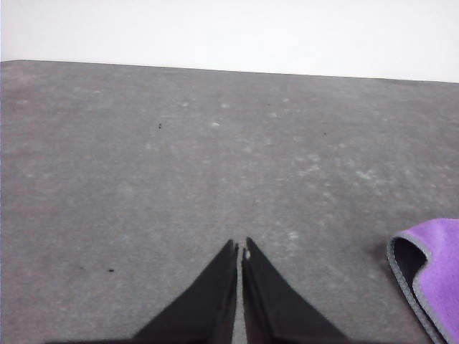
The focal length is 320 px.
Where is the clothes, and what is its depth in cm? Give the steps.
Location: (430, 276)
Edges: (422, 223), (422, 326)
Size in pixels = 326 − 223 = 103 px
Actual size ≈ 7.8 cm
Distance = focal length × actual size / size in pixels = 320 × 7.8 / 103 = 24.2 cm
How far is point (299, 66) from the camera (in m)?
0.697
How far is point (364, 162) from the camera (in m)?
0.415
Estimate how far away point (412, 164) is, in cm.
42.0
